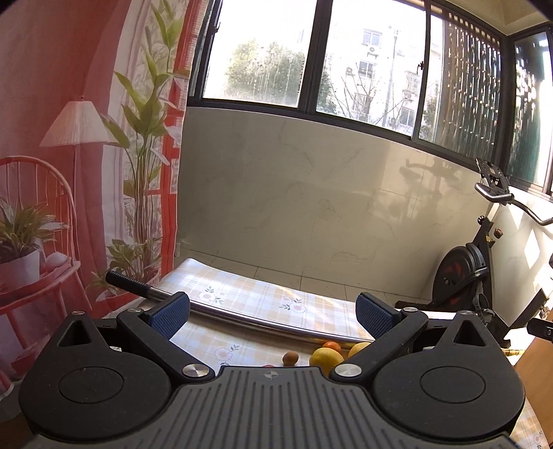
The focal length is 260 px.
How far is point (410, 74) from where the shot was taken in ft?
4.260

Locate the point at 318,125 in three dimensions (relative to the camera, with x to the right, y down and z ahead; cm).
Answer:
(26.9, -63.3, 140.7)

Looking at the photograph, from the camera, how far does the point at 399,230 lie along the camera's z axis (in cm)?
152.1

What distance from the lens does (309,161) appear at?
4.873 feet

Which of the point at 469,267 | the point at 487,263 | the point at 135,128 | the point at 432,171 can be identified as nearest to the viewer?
the point at 135,128

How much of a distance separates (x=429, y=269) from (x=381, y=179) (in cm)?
73.4

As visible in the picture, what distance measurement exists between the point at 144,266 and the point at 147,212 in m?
0.220

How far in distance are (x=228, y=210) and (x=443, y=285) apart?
4.795 feet

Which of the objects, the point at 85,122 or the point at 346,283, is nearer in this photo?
the point at 85,122

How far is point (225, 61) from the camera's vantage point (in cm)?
148.8

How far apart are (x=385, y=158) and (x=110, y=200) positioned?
142.4cm

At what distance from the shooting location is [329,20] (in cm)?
125.9

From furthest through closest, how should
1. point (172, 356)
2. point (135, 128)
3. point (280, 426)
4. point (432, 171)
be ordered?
point (432, 171) > point (135, 128) > point (172, 356) > point (280, 426)

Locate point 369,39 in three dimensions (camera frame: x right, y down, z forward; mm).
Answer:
(652, -1292, 1271)

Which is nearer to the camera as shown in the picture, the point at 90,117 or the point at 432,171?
the point at 90,117

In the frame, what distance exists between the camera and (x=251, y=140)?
150.0 cm

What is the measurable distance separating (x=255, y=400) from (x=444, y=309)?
163.3 cm

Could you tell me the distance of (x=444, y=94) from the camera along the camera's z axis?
4.422 feet

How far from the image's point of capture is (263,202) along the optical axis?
1.612 metres

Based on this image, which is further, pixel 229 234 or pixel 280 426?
pixel 229 234

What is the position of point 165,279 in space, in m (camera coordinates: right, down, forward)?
(-0.276, 0.120, 0.620)

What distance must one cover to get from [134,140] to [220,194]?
906 millimetres

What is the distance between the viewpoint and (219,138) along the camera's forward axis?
60.01 inches
